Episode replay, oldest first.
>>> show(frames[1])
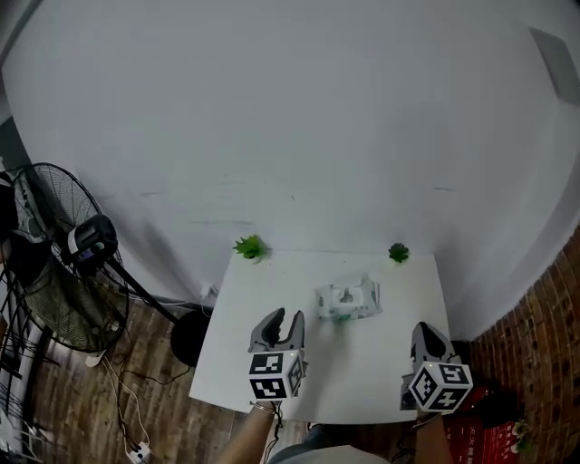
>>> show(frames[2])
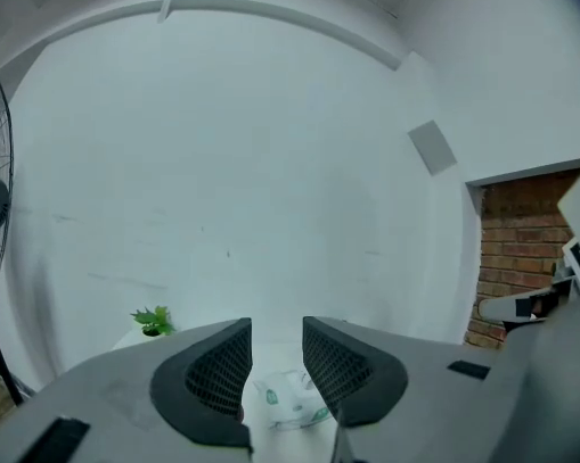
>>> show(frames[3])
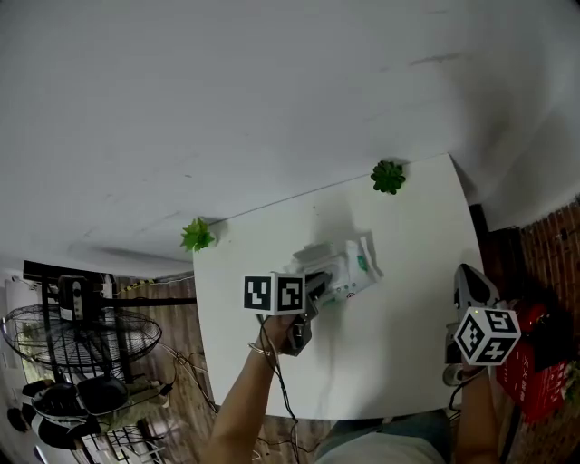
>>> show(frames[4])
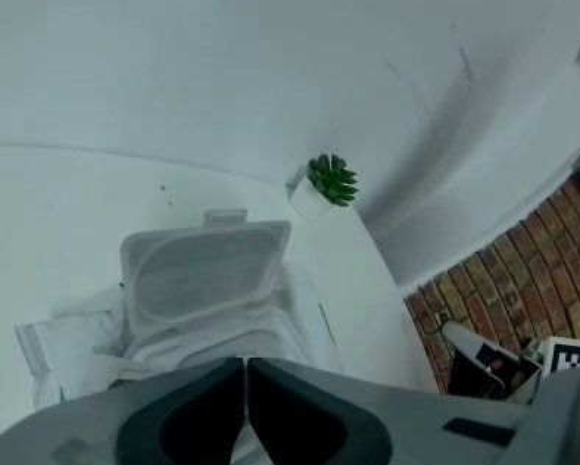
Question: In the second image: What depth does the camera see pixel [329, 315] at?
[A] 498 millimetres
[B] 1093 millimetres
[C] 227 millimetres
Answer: A

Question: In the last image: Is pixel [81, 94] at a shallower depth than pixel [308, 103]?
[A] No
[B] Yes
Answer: B

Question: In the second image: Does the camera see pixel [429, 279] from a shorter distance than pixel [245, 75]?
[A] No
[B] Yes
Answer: A

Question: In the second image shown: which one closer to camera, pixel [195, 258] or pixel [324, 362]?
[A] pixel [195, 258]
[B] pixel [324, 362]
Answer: B

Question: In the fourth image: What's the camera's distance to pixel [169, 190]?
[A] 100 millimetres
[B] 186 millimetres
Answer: B

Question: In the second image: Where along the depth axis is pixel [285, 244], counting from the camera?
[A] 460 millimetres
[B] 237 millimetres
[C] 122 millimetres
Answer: A

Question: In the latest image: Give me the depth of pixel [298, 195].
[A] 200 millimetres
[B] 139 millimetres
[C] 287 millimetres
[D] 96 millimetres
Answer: C

